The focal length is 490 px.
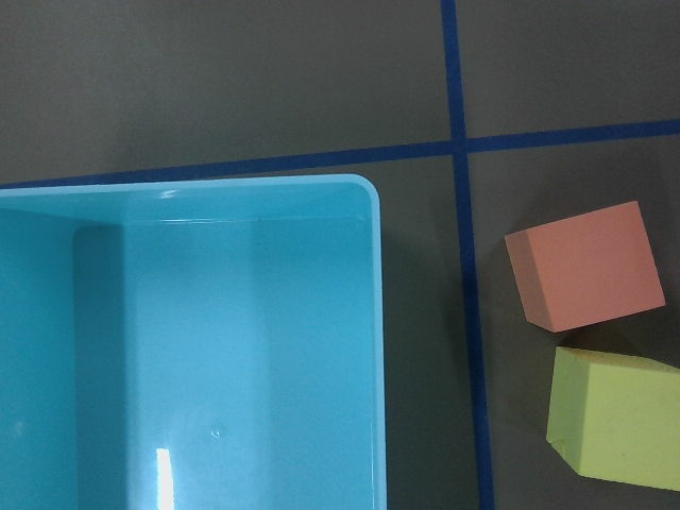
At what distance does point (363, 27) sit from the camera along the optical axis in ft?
1.155

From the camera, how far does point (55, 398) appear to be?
0.351 meters

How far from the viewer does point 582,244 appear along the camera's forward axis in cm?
28.1

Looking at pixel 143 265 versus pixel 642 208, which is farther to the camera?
pixel 143 265

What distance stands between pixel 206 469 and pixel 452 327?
205 mm

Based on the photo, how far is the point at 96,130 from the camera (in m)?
0.373

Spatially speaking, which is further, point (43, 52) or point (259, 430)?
point (43, 52)

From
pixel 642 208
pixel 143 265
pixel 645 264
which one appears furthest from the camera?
pixel 143 265

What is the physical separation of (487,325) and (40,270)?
0.311 meters

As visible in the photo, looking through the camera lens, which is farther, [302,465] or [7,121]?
[7,121]

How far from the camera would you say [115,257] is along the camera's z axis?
1.204 ft

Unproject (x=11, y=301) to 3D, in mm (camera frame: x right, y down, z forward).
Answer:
(-212, 28, 317)

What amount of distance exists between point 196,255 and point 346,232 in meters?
0.112

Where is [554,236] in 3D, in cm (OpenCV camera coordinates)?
(12.3, -1.2, 28.3)

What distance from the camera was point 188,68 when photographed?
14.38 inches

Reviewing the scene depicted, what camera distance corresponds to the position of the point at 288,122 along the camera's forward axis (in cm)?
35.7

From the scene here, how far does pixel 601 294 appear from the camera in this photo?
10.97 inches

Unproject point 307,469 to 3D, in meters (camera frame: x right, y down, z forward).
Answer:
(-0.023, 0.151, 0.351)

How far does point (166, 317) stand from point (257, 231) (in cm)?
9.3

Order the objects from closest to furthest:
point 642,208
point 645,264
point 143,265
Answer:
point 645,264, point 642,208, point 143,265

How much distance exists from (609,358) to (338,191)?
0.649 ft

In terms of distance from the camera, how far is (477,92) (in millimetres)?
344

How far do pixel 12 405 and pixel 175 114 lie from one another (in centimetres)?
22.6
